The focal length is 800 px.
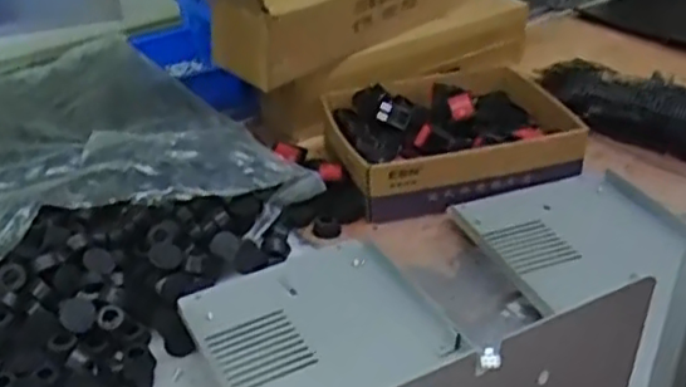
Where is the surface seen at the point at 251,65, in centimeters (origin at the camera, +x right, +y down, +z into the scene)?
(-8.3, -11.6, 72.6)

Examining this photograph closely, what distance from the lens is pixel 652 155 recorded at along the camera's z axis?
0.765 meters

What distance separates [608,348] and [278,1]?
0.385 metres

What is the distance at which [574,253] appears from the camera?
626 millimetres

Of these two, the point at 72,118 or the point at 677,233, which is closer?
the point at 677,233

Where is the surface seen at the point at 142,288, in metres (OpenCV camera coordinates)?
(-0.152, 0.072, 0.600)

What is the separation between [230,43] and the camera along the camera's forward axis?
71.9 centimetres

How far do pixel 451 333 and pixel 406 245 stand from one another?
14.4 centimetres

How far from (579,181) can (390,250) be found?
0.585 ft

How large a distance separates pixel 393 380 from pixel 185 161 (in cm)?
25.4

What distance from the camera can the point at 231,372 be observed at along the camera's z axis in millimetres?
520

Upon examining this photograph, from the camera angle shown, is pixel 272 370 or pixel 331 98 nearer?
pixel 272 370

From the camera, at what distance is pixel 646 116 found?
759mm

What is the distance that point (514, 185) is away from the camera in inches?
28.01

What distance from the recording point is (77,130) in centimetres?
70.0

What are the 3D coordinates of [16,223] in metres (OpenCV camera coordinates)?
(-0.230, 0.021, 0.556)

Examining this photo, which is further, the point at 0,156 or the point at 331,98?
the point at 331,98

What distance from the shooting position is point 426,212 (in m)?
0.691

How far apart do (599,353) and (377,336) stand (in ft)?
0.483

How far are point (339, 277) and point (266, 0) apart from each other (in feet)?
0.803

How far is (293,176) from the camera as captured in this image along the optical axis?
66.6 centimetres

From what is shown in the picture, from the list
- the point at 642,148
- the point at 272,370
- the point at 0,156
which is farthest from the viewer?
the point at 642,148

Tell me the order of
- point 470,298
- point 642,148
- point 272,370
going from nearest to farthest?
point 272,370, point 470,298, point 642,148
